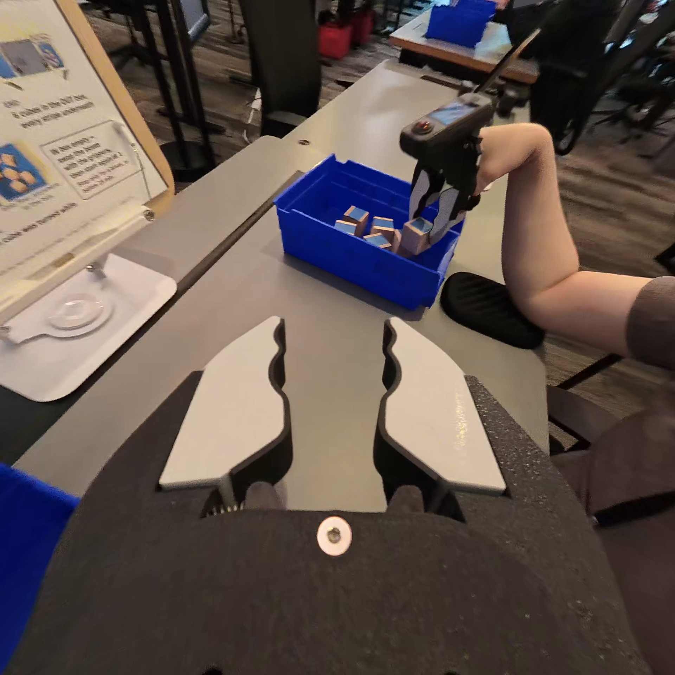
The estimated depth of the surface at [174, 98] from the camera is 245.0cm.
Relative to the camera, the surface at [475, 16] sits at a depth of 139.4cm.
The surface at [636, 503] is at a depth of 30.9cm.
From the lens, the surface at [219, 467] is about 6.4cm away.
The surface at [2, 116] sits 22.8cm from the camera.
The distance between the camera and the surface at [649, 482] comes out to 31.2cm.
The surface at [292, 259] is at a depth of 52.1cm.
